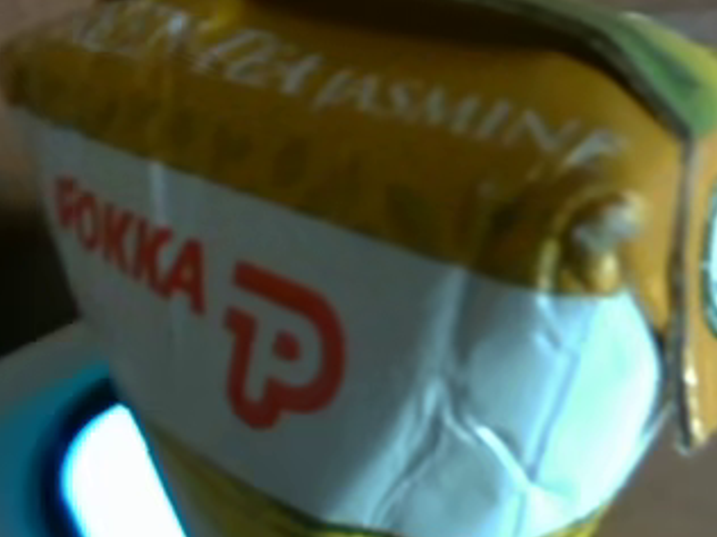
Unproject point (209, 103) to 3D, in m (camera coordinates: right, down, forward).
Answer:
(-0.012, -0.013, 0.060)

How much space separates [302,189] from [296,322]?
11 mm

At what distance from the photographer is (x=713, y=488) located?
0.23 m

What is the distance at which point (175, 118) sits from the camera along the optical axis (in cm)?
6.1

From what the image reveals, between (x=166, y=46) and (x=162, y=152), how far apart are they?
10 millimetres

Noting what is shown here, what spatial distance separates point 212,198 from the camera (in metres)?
0.06

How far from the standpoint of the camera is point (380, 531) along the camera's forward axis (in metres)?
0.06

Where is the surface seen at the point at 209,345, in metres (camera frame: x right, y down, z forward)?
(-0.013, 0.007, 0.063)

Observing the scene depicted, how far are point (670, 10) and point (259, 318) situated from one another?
168mm

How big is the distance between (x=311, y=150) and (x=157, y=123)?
0.01 m

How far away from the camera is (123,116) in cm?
6.3

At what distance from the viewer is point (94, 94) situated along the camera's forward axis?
6.5cm

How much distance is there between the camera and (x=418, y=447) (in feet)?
0.18

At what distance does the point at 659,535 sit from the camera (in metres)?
0.25

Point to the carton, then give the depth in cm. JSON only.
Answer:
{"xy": [364, 361], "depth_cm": 5.7}
